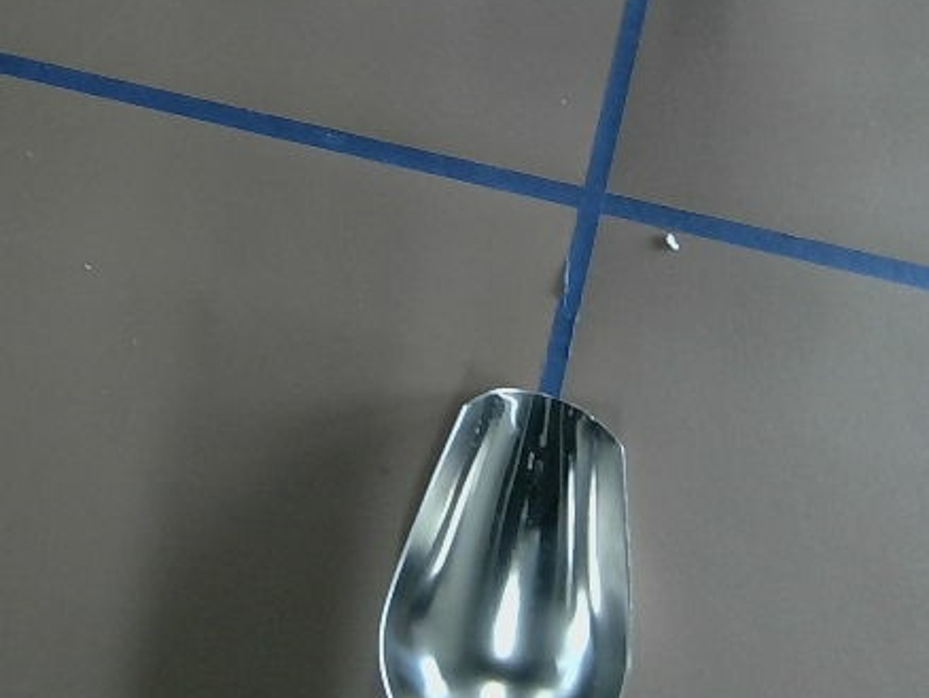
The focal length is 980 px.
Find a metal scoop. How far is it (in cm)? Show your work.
Location: (507, 614)
Edges: (399, 563), (628, 563)
Size in pixels = 628 - 399 = 229 px
Physical size: about 9.5 cm
Distance = focal length * physical size / size in pixels = 980 * 9.5 / 229 = 40.7 cm
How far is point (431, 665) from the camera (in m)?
0.39
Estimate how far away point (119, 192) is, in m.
0.45
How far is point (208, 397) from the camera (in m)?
0.44
